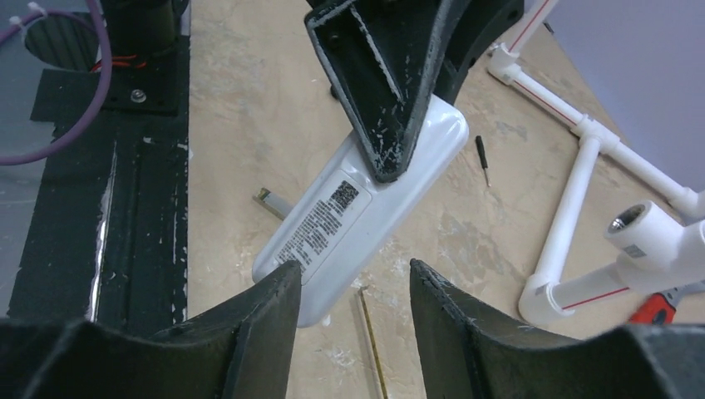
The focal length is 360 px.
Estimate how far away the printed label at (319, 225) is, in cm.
18.4
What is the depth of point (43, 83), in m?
0.333
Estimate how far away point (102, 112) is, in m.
0.338
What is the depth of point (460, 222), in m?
0.410
